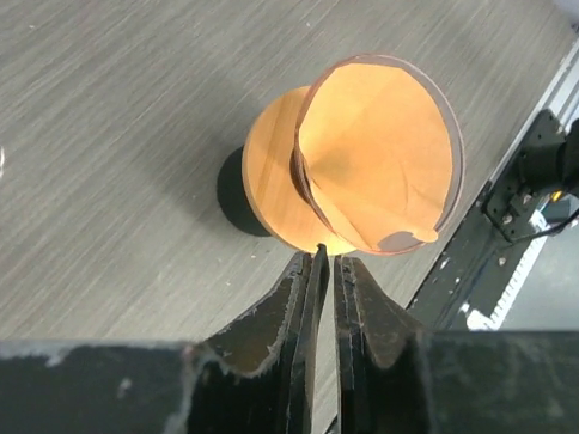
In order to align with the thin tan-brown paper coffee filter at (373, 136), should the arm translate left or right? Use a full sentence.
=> To line up with the thin tan-brown paper coffee filter at (373, 136), the gripper must shift right.
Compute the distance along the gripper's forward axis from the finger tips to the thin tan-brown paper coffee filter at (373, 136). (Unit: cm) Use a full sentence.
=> Counting only the direction the gripper points, the thin tan-brown paper coffee filter at (373, 136) is ahead of the jaw tips by 15.5 cm.
